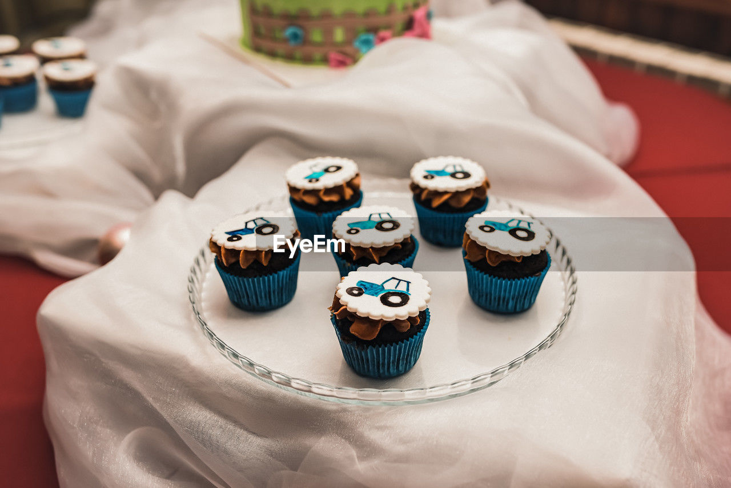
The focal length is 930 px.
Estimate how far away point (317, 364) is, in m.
0.67
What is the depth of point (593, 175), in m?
0.91
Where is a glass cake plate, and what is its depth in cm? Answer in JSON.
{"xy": [445, 347], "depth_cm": 68.4}
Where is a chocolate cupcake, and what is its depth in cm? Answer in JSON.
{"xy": [381, 318], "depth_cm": 64.5}
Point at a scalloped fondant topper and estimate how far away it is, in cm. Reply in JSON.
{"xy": [384, 292], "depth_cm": 66.5}
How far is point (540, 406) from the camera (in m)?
0.64
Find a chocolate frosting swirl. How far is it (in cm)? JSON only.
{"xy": [368, 323], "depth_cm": 65.0}
